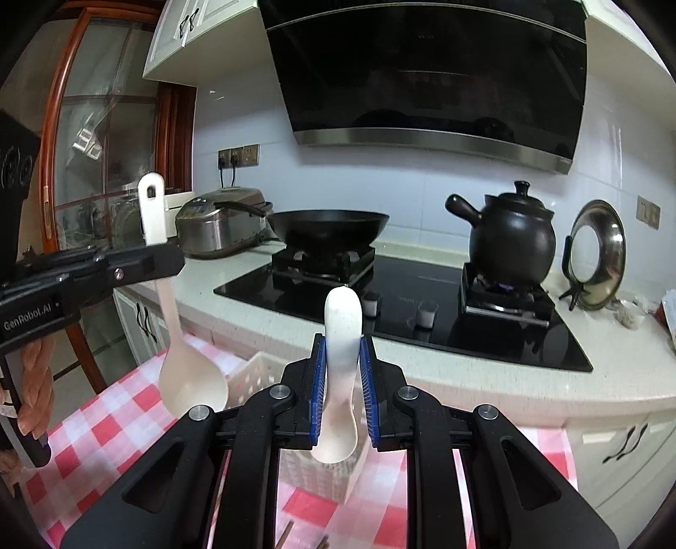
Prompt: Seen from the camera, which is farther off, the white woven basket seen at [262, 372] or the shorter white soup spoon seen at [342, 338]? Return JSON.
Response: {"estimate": "white woven basket"}

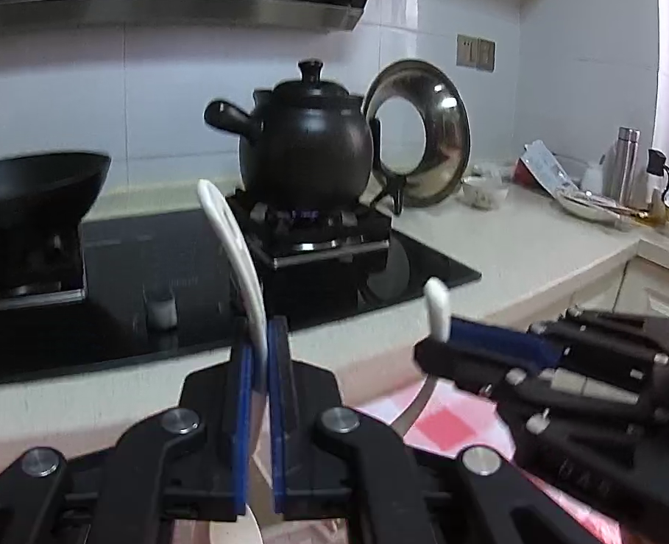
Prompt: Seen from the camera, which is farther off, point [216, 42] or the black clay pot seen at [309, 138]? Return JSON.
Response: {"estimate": "point [216, 42]"}

